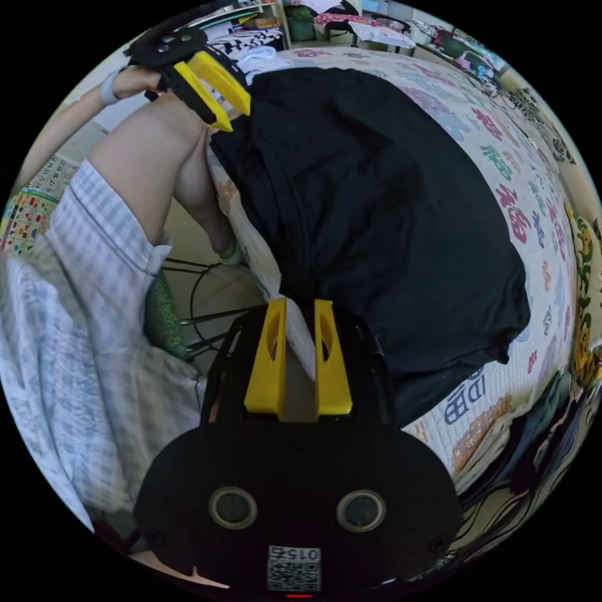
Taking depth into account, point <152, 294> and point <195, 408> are 18.1 centimeters apart.
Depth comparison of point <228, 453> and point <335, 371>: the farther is point <335, 371>.
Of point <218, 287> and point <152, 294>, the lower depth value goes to point <152, 294>.
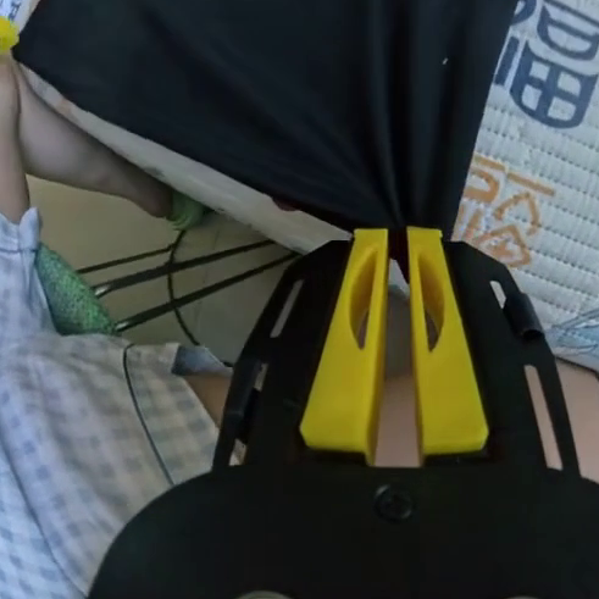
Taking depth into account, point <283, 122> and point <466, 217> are 12.8 centimeters apart.
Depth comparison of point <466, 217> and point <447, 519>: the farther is point <466, 217>.
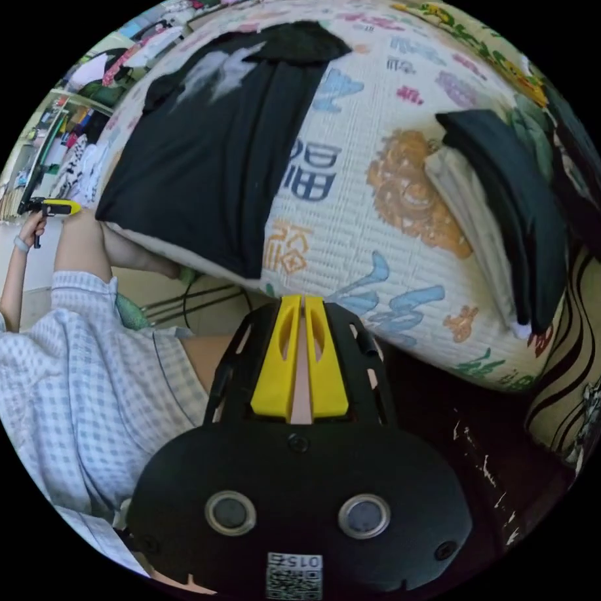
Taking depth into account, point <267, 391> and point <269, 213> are 23.2 centimeters apart.
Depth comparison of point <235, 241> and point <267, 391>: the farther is point <235, 241>.
